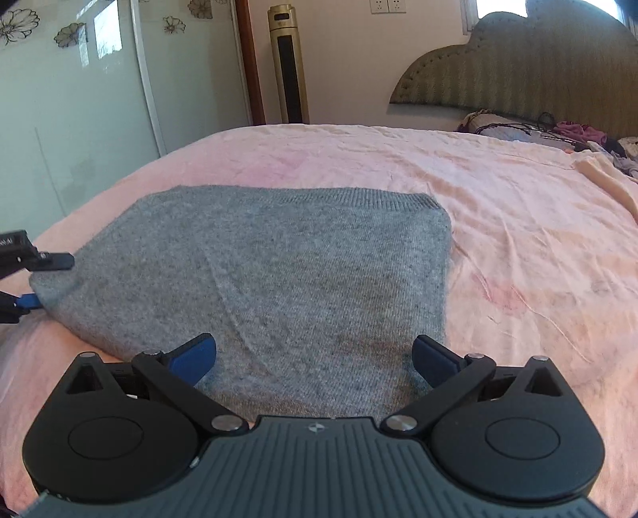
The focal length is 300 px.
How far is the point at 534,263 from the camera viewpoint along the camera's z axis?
21.1 centimetres

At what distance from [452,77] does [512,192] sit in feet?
3.441

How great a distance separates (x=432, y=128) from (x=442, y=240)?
123.2 centimetres

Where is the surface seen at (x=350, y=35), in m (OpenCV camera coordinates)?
(0.158, -1.061, 1.044)

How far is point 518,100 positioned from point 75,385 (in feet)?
4.942

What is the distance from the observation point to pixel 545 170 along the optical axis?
1.266ft

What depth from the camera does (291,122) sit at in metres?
1.203

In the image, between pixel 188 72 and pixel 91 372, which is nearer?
pixel 91 372

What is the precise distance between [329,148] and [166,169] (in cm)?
34.4

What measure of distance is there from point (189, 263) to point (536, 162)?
1.905 ft

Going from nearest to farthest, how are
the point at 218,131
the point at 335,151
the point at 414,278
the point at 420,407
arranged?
the point at 420,407
the point at 414,278
the point at 335,151
the point at 218,131

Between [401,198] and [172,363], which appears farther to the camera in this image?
[401,198]

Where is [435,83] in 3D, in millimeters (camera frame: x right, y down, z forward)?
(522, -808, 1043)

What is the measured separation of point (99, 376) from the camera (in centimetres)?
6.5

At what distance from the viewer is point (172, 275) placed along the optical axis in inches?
8.77

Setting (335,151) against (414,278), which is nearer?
(414,278)

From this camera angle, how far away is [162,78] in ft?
2.691

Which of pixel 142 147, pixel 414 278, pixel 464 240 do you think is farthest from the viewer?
pixel 142 147

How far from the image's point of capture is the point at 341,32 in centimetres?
104.5

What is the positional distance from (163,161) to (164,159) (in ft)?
0.064

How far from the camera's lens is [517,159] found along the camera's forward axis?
42.5 centimetres

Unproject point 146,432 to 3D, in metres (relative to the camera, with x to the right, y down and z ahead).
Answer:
(-0.035, 0.034, 0.048)

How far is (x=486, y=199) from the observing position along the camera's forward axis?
0.305 metres
